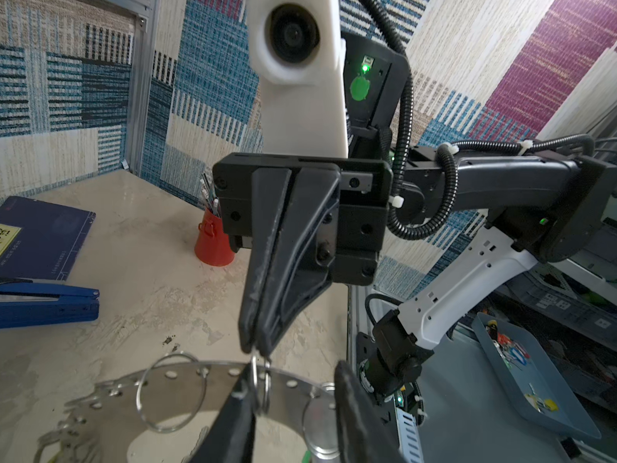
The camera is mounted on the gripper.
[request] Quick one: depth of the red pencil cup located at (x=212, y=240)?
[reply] About 0.541 m.
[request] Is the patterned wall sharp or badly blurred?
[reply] The patterned wall is fairly sharp, with its stripes clearly visible.
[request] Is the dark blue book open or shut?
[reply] The dark blue book is shut.
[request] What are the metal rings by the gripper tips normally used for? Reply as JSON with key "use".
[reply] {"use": "holding things together, such as keys or loose sheets"}
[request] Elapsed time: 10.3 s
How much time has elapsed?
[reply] 10.3 seconds have elapsed.
